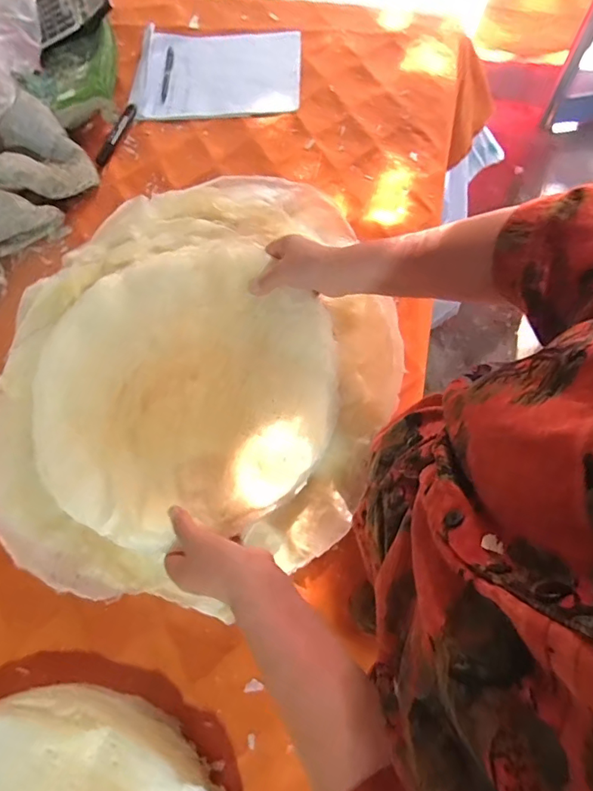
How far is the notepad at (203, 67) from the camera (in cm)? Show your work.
Edges: (135, 72), (300, 80)
Real size ≈ 30.0 cm
Size in pixels = √((300 - 135)² + (80 - 72)²) = 165 px
Focal length ≈ 470 px
Depth = focal length · real size / size in pixels = 470 · 30.0 / 165 = 85.5 cm
